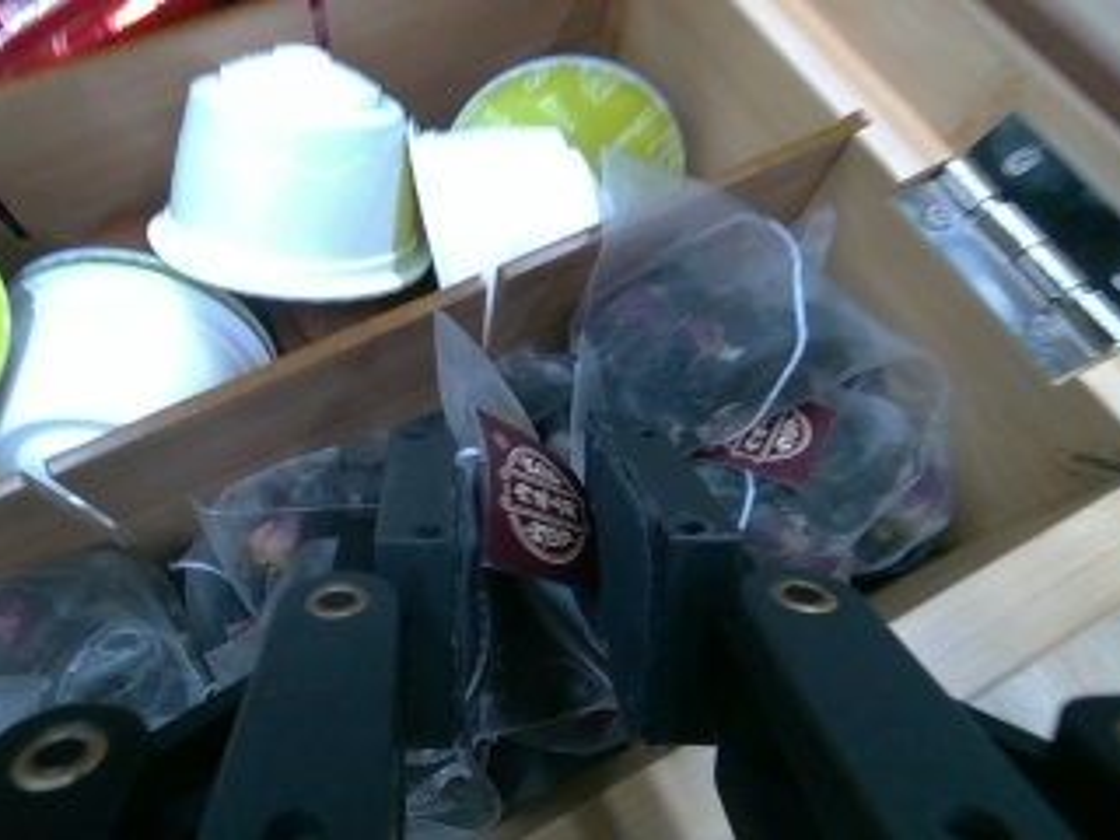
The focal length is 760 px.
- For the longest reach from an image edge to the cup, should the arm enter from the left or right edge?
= right
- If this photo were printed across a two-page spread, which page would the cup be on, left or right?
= left
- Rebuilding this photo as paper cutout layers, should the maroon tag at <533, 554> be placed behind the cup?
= no
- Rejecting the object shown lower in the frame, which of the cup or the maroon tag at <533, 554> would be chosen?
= the cup
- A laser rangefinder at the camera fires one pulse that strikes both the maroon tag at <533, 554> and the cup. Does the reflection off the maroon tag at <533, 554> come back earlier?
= yes
